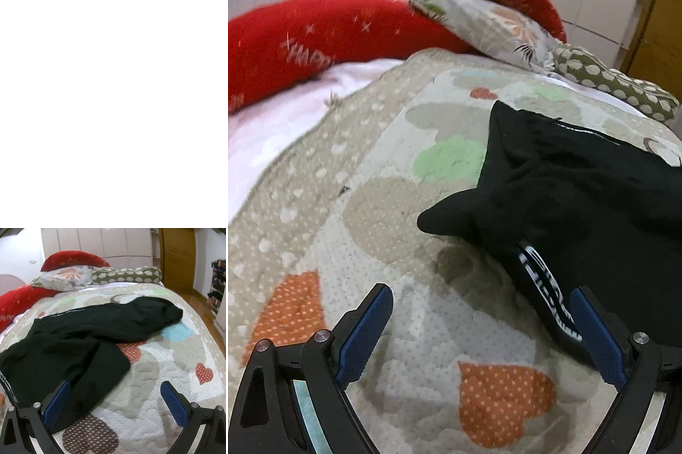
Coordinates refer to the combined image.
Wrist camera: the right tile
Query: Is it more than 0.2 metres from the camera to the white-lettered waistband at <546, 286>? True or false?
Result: false
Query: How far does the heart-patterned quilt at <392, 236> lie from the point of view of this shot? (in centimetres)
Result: approx. 17.0 centimetres
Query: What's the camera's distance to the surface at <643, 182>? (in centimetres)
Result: approx. 21.3 centimetres
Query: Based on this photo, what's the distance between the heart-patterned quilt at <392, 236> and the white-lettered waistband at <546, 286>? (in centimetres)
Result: approx. 11.1 centimetres
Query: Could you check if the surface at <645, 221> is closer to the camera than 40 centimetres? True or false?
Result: true
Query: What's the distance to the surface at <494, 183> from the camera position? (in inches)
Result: approx. 8.1 inches
